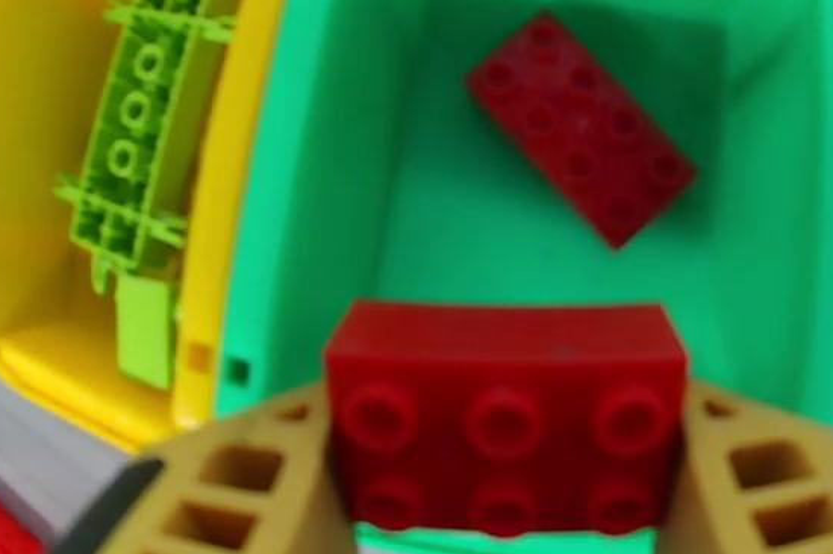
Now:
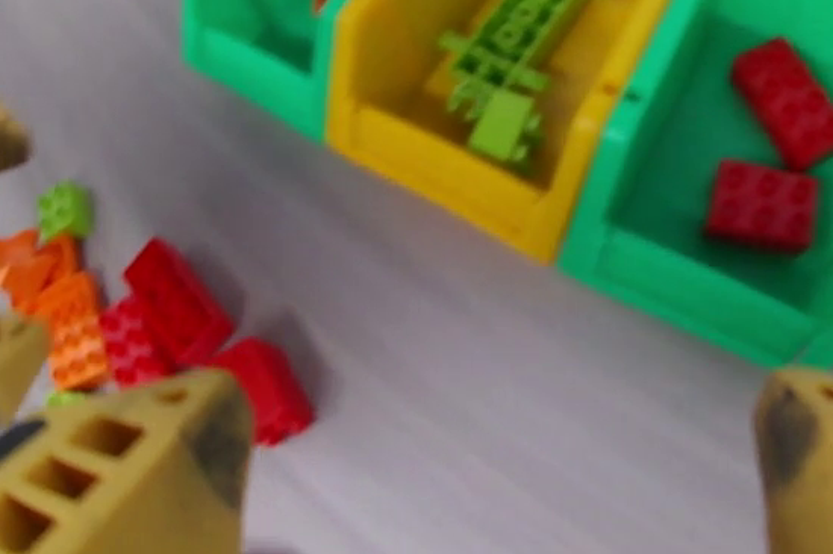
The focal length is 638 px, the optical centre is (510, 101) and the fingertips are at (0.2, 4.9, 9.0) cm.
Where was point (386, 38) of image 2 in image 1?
out of view
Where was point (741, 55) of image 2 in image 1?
[477, 69]
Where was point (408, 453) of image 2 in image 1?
out of view
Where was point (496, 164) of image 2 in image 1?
[157, 395]
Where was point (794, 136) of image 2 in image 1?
[596, 210]
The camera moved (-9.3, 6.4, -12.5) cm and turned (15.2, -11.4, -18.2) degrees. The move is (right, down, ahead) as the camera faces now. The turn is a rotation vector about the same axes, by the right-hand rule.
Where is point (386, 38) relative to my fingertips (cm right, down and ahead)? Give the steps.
In image 1: out of view, so can't triangulate
Estimated depth ≈ 28.5 cm
Right of the camera = (x − centre x) × depth ÷ focal length = (386 − 510) × 28.5 ÷ 638 = -5.5 cm
Down from the camera = (y − centre y) × depth ÷ focal length = (38 − 101) × 28.5 ÷ 638 = -2.8 cm
From the fingertips = (right, down, depth) − fingertips = (-5.5, -2.8, 28.5) − (0.2, 4.9, 9.0) = (-5.7, -7.7, 19.5) cm
Between the fingers? no
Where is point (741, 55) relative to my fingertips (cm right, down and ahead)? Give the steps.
In image 1: (477, 69)
Lens distortion: small
With the camera's turn undone = (477, 69) rotated by (-15.2, 11.4, 18.2) degrees = (588, 250)
Shift in y = 250 − 55 = 195 px
Pixels from centre = 250 − 101 = 149 px
Depth = (focal length × move down − pixels from centre × move ahead) ÷ shift = (638 × 6.4 − 149 × (-12.5)) ÷ 195 = (4083.2 − (-1862.5)) ÷ 195 = 5945.7 ÷ 195 = 30.5 cm
Right of the camera ≈ 11.7 cm
Down from the camera ≈ -2.4 cm
From the fingertips = (right, down, depth) − fingertips = (11.7, -2.4, 30.5) − (0.2, 4.9, 9.0) = (11.5, -7.3, 21.5) cm
Between the fingers? no
